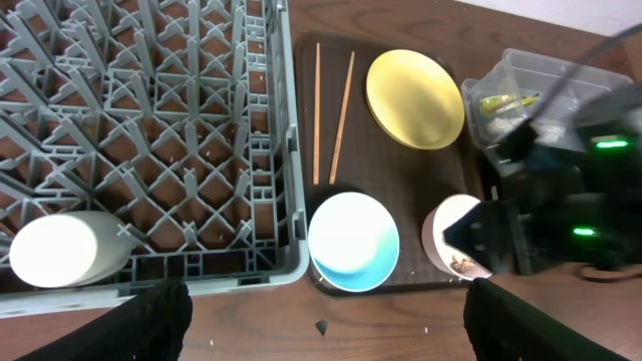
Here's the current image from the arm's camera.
**Question:** From the fingertips, how far forward (along the gripper axis) is the small white cup? A rough figure will do.
**Answer:** 5 inches

**Question:** Does the small white cup sit on the left-hand side of the gripper in this picture? Return a boolean.
**Answer:** true

